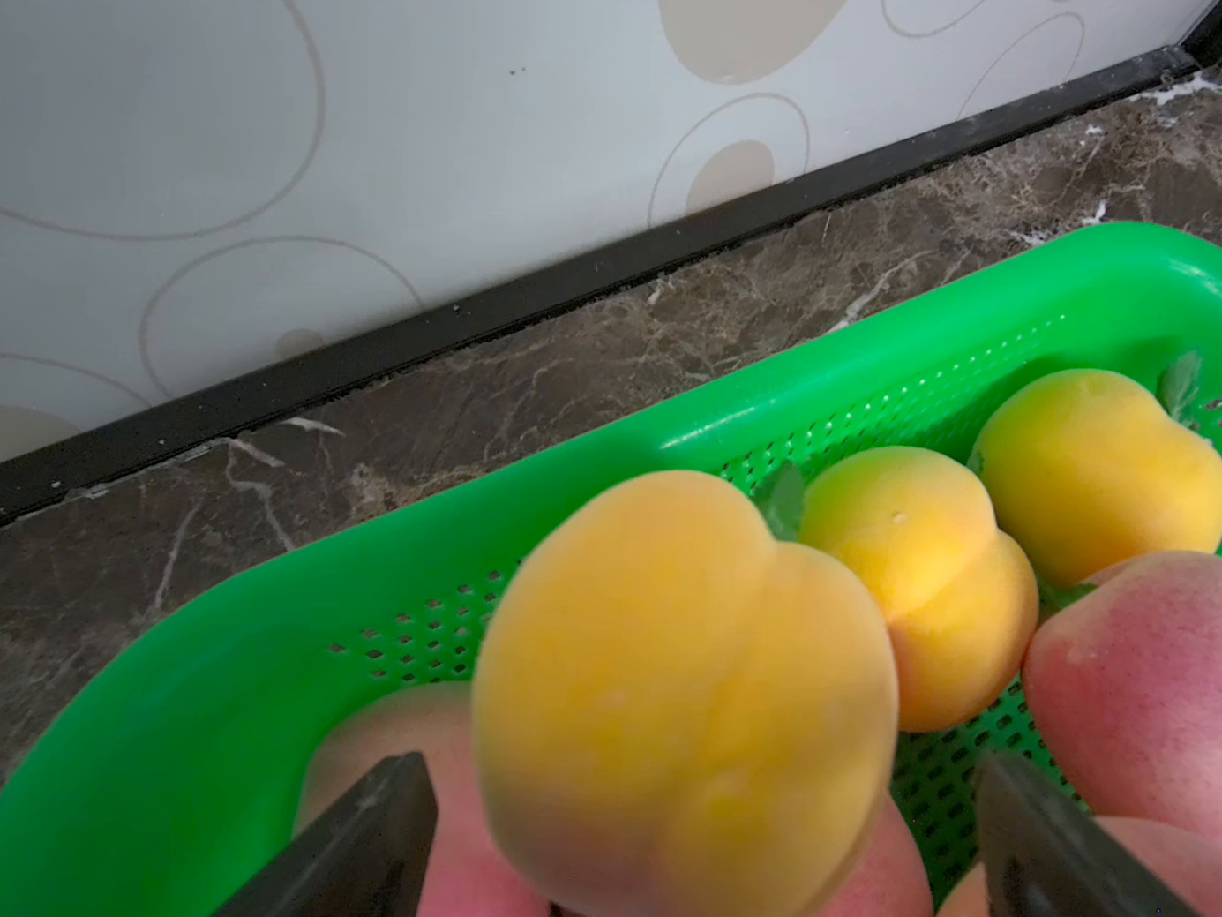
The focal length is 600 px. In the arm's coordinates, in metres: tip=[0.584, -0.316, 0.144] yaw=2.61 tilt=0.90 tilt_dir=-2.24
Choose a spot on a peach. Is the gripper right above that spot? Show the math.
Peach: at (1197, 696)
Spot straight below the gripper: (700, 782)
Gap right in the image ~ 0.117 m
Gap up in the image ~ 0.013 m
Image right, in the arm's axes = (cos(yaw), sin(yaw)) = (cos(2.61), sin(2.61)) = (-0.862, 0.507)
Image up, in the arm's axes = (-sin(yaw), cos(yaw)) = (-0.507, -0.862)
Move = gap right * image right + gap up * image up = 0.117 * (-0.862, 0.507) + 0.013 * (-0.507, -0.862) = (-0.107, 0.048) m
Target = tip + move = (0.584, -0.316) + (-0.107, 0.048) = (0.477, -0.268) m
Distance to move = sqrt((-0.107)**2 + 0.048**2) = 0.117 m
Lined up (within 0.02 m)? 0.117 >= 0.02, so no
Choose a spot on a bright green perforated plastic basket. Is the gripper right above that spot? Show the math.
Bright green perforated plastic basket: at (145, 810)
Spot straight below the gripper: (700, 782)
Gap right in the image ~ -0.104 m
Gap up in the image ~ -0.005 m
Image right, in the arm's axes = (cos(yaw), sin(yaw)) = (cos(2.61), sin(2.61)) = (-0.862, 0.507)
Image up, in the arm's axes = (-sin(yaw), cos(yaw)) = (-0.507, -0.862)
Move = gap right * image right + gap up * image up = -0.104 * (-0.862, 0.507) + (-0.005) * (-0.507, -0.862) = (0.092, -0.048) m
Target = tip + move = (0.584, -0.316) + (0.092, -0.048) = (0.676, -0.364) m
Distance to move = sqrt(0.092**2 + (-0.048)**2) = 0.104 m
Lined up (within 0.02 m)? 0.104 >= 0.02, so no
